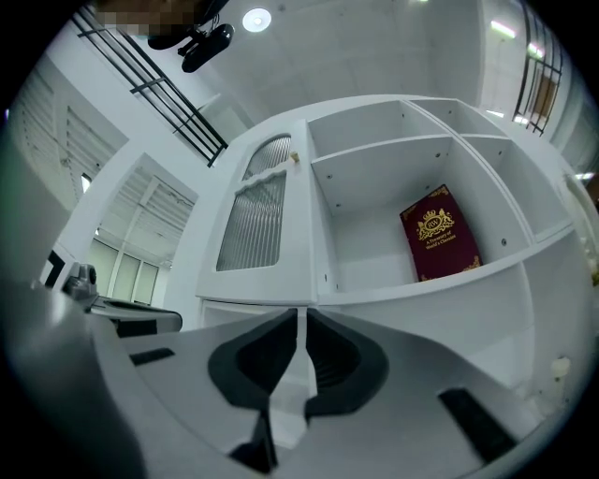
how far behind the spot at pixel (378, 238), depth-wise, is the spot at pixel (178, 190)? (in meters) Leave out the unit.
0.892
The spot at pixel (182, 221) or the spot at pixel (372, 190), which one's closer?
spot at pixel (372, 190)
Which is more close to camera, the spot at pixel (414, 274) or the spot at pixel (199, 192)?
spot at pixel (414, 274)
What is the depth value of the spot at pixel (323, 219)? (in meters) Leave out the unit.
0.341
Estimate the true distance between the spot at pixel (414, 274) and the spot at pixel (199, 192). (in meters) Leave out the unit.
2.009
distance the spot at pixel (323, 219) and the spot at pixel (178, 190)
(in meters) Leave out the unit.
1.879
